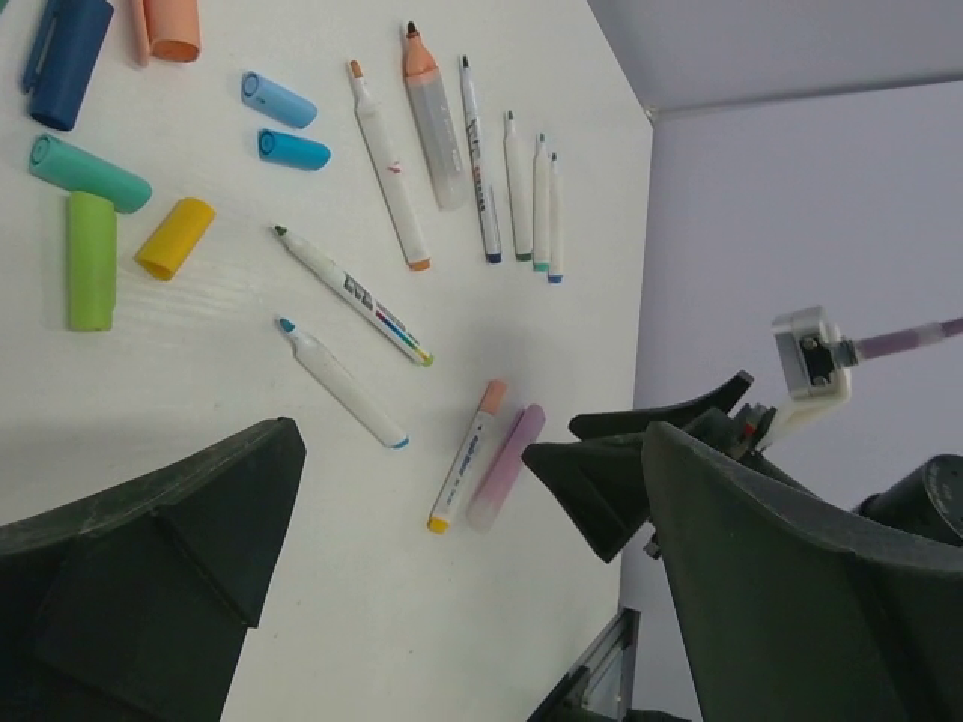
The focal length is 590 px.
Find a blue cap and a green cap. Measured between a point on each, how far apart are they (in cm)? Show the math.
Blue cap: at (262, 94), depth ≈ 23.1 cm
Green cap: at (92, 241), depth ≈ 17.9 cm
Gap in the image plane ≈ 7.7 cm
Depth gap = 23.1 − 17.9 = 5.2 cm
Total distance = √(gap in the image plane² + depth gap²) = √(7.7² + 5.2²) = 9.3 cm
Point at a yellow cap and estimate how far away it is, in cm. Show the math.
Position in the image: (185, 224)
Opposite edges: (149, 273), (202, 202)
Apparent span = √((202 − 149)² + (273 − 202)²) = 89 px
Real span ≈ 3.2 cm
Distance = focal length × real span / apparent span = 590 × 3.2 / 89 = 21.2 cm
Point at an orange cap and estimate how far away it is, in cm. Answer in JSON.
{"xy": [169, 41], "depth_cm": 18.6}
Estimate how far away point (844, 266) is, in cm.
76.4
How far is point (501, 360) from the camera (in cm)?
45.3
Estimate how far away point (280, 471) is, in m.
0.138
